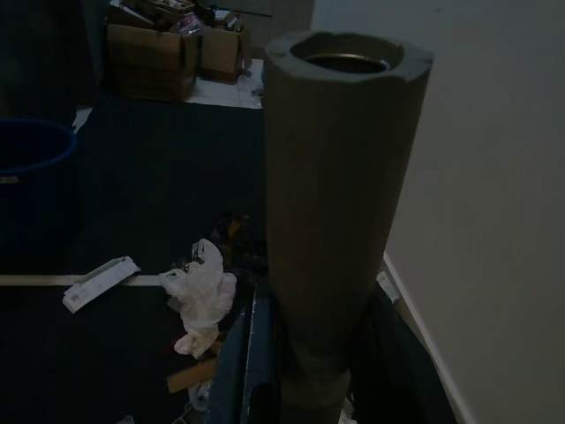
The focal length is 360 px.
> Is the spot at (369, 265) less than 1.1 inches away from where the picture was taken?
no
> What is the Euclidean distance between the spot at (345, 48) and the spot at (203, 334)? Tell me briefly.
Around 31.4 inches, point to point.
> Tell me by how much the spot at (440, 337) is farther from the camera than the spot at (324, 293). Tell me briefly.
The spot at (440, 337) sits 27.2 inches further back.
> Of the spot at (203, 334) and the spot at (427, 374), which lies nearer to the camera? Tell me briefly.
The spot at (427, 374) is closer to the camera.
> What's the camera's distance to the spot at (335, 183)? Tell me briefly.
Roughly 2.4 inches.
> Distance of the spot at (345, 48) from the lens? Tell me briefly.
Close to 2.8 inches.
